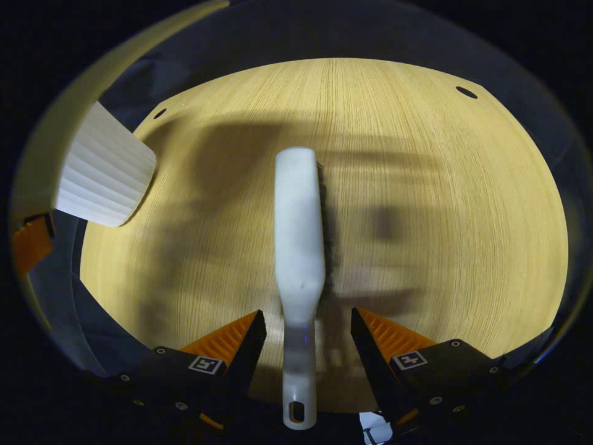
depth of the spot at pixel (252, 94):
0.271 meters
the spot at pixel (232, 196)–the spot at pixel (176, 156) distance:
0.158 meters
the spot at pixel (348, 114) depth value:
0.210 meters
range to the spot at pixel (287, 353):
0.111 meters
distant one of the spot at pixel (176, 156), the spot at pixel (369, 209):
The spot at pixel (176, 156)
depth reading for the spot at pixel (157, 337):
0.166 meters
